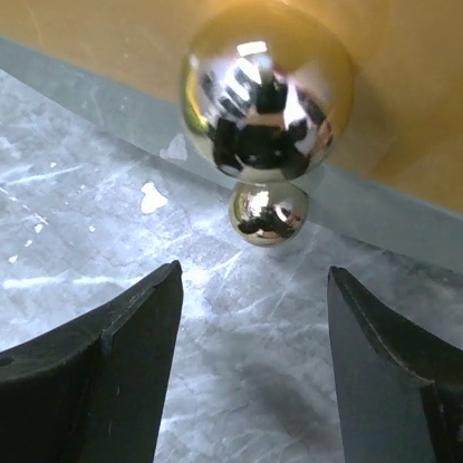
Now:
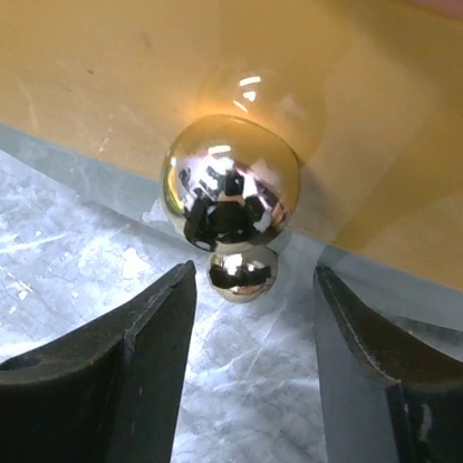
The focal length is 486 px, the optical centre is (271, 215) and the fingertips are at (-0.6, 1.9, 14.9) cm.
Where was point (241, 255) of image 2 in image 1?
[268, 194]
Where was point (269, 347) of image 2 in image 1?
[294, 290]
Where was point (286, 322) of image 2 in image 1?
[312, 265]
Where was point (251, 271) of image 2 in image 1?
[277, 214]
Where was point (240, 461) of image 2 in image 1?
[260, 403]
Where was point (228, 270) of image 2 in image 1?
[252, 211]
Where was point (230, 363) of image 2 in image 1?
[252, 304]
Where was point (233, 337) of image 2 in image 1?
[256, 278]
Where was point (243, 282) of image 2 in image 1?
[268, 225]
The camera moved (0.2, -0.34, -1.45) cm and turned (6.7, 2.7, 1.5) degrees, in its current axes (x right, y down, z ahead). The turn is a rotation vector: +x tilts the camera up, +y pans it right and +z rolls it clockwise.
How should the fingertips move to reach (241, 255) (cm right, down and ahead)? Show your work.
Same point in image 1: (268, 194)
Lens distortion: small
With the camera's turn undone = (268, 194) rotated by (-6.7, -2.7, -1.5) degrees = (245, 251)
Disparity in x = 245 - 241 = 4 px, too small to triangulate
Estimated depth ≈ 13.7 cm
Right of the camera = (x - centre x) × depth / focal length = (241 - 271) × 13.7 / 486 = -0.8 cm
Down from the camera = (y - centre y) × depth / focal length = (255 - 215) × 13.7 / 486 = 1.1 cm
From the fingertips = (right, down, depth) - fingertips = (-0.8, 1.1, 13.7) - (-0.6, 1.9, 14.9) = (-0.2, -0.8, -1.2) cm
Between the fingers? maybe
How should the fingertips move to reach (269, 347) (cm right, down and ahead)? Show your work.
Same point in image 1: (294, 290)
Lens distortion: small
With the camera's turn undone = (294, 290) rotated by (-6.7, -2.7, -1.5) degrees = (274, 349)
Disparity in x = 274 - 269 = 5 px, too small to triangulate
Estimated depth ≈ 20.4 cm
Right of the camera = (x - centre x) × depth / focal length = (269 - 271) × 20.4 / 486 = -0.1 cm
Down from the camera = (y - centre y) × depth / focal length = (347 - 215) × 20.4 / 486 = 5.5 cm
From the fingertips = (right, down, depth) - fingertips = (-0.1, 5.5, 20.4) - (-0.6, 1.9, 14.9) = (0.5, 3.6, 5.5) cm
Between the fingers? no
